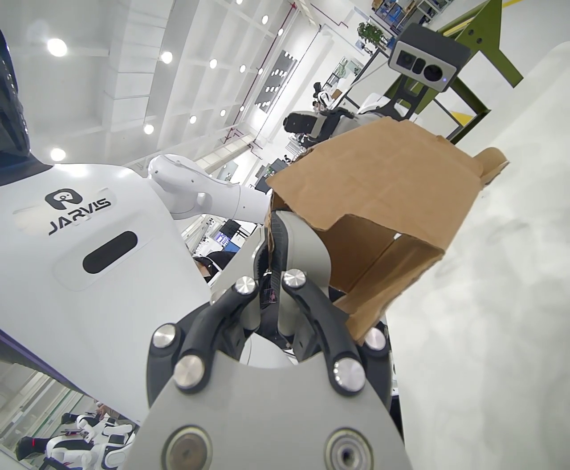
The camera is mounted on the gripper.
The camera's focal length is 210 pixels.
Prompt: Which sits further from the lens, the spot at [478, 37] or the spot at [392, 214]?
Response: the spot at [478, 37]

Prompt: How far away from the viewer does the spot at [250, 267] sit in centimeters?
Response: 10 cm

Prompt: Looking at this photo, what's the depth of the spot at [404, 42] in centimeters?
Response: 18 cm

Prompt: The spot at [75, 87] — depth in centimeters?
Response: 293 cm

Prompt: Which has more distance from the camera: the spot at [72, 127] or the spot at [408, 38]?
Response: the spot at [72, 127]

Prompt: Not the pixel distance, the real one: how far is the spot at [250, 267] from the spot at [392, 214] in centimeters?
Response: 7 cm

